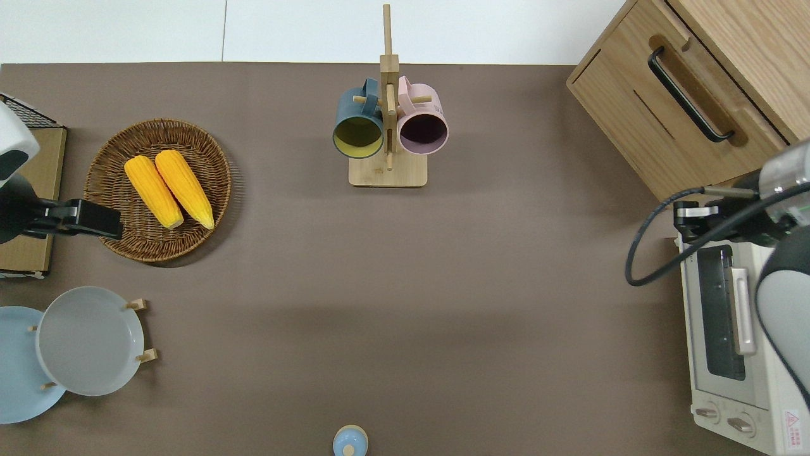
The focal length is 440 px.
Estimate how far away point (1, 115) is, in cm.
35.3
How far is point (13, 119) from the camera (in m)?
0.358
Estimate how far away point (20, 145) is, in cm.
35.1
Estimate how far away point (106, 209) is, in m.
0.466
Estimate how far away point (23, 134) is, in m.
0.354
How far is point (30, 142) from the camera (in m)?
0.356
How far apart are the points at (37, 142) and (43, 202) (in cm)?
9.1
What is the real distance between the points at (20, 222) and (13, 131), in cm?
9.8
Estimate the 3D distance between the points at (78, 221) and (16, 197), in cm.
5.1
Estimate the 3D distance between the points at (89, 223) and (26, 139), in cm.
11.3
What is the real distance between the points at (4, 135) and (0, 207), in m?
0.072
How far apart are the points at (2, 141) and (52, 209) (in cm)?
10.5
